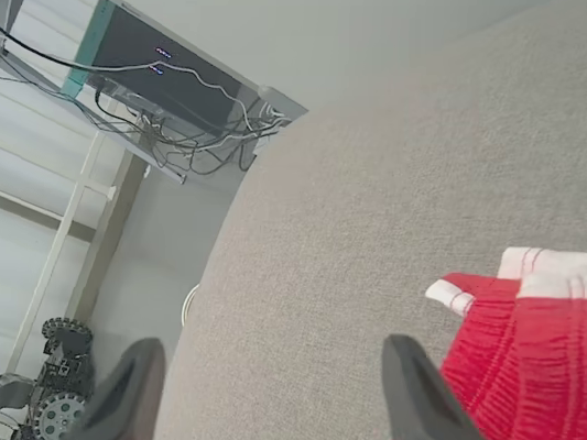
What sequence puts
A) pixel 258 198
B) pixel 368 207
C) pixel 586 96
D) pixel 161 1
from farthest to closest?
pixel 161 1 > pixel 258 198 > pixel 368 207 > pixel 586 96

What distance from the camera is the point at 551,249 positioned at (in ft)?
0.801

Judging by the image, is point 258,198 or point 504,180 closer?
point 504,180

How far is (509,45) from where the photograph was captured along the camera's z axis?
36.0 cm

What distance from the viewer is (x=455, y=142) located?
342 millimetres

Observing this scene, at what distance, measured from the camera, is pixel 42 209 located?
2.159 meters

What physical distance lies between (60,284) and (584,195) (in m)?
2.233

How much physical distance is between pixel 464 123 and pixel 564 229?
12.2 centimetres

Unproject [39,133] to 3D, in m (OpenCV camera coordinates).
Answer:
(-1.024, -0.346, 2.169)

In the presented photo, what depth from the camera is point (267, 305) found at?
0.421m

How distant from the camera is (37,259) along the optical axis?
2.163 metres

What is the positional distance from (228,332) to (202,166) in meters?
1.265

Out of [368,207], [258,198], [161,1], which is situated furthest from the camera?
[161,1]

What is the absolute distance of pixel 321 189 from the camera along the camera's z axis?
0.451 m

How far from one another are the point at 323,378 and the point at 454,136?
171 mm

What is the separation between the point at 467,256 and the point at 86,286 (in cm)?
212.4

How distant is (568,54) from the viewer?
31.1cm

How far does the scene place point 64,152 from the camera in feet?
7.259

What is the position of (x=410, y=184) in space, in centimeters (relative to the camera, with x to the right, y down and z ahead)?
(7.5, -2.2, 35.5)

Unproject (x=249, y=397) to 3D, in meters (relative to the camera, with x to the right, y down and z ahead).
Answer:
(-0.031, 0.128, 0.378)

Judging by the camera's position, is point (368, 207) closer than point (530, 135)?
No

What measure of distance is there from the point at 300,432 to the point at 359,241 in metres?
0.129
